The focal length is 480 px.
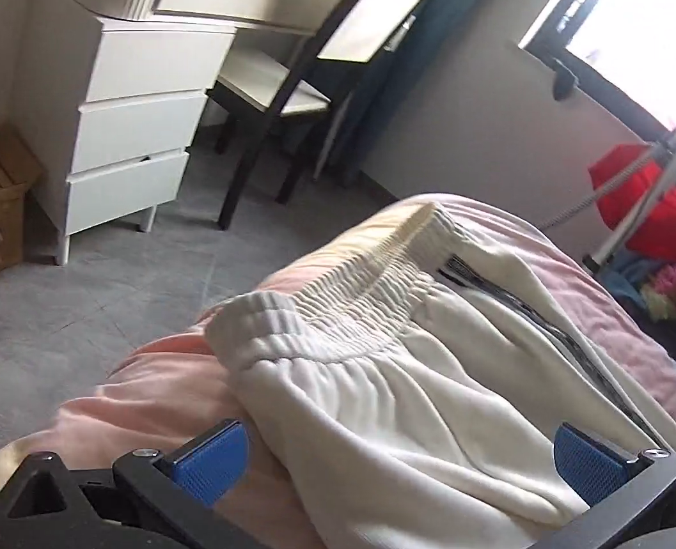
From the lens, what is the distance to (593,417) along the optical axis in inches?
14.38

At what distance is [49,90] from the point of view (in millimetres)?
858

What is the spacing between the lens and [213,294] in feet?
4.08

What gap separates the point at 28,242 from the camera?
1.05 meters

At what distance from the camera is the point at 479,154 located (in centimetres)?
175.2

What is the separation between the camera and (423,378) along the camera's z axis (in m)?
0.30

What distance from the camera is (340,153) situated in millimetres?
1955

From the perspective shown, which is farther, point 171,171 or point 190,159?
point 190,159

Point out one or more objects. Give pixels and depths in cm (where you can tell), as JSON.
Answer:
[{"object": "ribbed elastic waistband", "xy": [334, 306]}, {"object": "pink bedspread", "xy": [142, 401], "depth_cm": 26.8}]

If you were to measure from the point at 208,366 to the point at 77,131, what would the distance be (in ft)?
2.60

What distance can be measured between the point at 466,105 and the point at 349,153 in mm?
521

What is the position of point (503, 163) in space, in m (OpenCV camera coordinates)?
(0.620, -0.431, 1.709)

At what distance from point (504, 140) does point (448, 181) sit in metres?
0.29

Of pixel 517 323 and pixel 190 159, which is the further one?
pixel 190 159

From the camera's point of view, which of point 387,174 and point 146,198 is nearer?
point 146,198

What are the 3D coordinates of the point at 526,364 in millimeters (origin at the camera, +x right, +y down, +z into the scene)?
(160, 77, 380)

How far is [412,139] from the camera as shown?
6.193 feet

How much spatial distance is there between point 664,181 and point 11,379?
5.094ft
